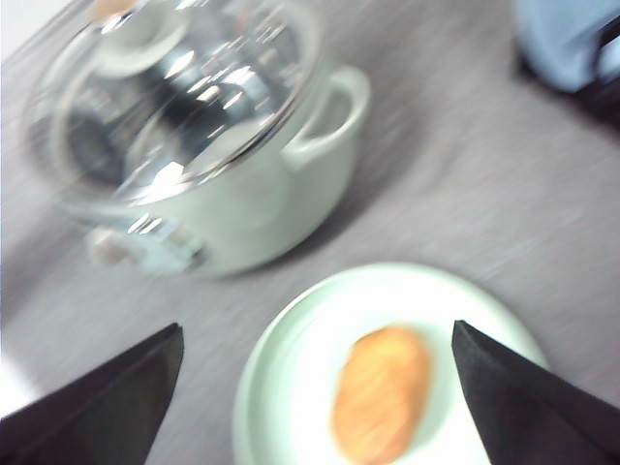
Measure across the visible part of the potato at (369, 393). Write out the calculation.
Actual size ≈ 5.1 cm
Edges: (338, 386), (424, 405)
Apparent size = √((424 - 338)² + (405 - 386)²) = 88 px
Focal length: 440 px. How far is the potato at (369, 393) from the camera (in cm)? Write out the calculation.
Depth = focal length × actual size / apparent size = 440 × 5.1 / 88 = 25.5 cm
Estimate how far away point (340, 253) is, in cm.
37.1
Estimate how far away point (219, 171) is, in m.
0.270
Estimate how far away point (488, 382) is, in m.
0.103
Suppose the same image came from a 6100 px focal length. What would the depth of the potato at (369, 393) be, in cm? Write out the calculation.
Depth = focal length × actual size / apparent size = 6100 × 5.1 / 88 = 353.5 cm
